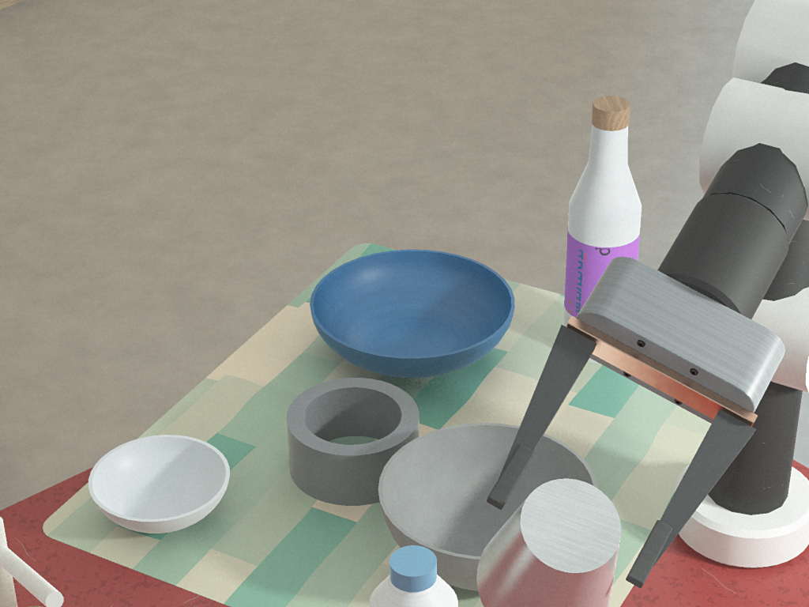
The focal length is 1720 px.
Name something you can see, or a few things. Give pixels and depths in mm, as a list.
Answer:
- bowl [159,483]: 1339 mm

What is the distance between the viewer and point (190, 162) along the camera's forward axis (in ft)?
10.520

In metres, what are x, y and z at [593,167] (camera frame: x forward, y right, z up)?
(1.403, 0.154, 0.111)

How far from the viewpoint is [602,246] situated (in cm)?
142.0

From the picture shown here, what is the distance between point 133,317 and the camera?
275.5 cm

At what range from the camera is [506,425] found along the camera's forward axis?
51.14 inches

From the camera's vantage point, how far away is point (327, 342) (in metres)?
1.445

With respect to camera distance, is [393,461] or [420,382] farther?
[420,382]

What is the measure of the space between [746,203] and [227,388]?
0.564m

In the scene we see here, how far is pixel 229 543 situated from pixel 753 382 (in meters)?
0.466

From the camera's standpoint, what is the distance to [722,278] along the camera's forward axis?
3.299ft

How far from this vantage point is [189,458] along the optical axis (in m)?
1.343

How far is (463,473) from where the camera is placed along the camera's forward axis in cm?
130.7

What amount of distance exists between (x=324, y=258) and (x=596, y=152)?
60.64 inches

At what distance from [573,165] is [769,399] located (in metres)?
2.012

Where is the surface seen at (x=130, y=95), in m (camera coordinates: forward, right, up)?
(3.455, -0.548, 0.417)

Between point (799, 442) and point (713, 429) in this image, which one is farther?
point (799, 442)

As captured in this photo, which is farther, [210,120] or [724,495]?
[210,120]
